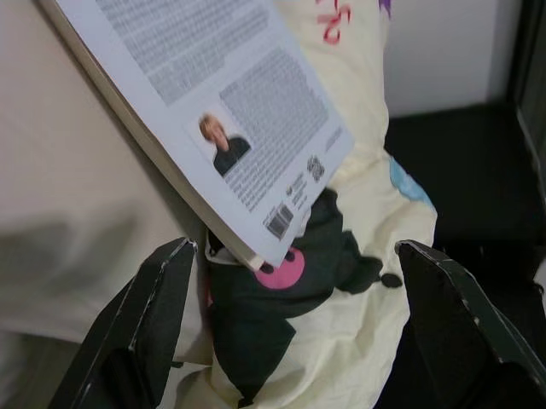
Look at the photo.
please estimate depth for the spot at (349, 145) 11.1in
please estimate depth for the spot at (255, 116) 8.7in
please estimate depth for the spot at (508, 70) 36.0in
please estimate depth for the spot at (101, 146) 6.7in
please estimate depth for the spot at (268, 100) 9.1in
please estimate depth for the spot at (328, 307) 10.2in
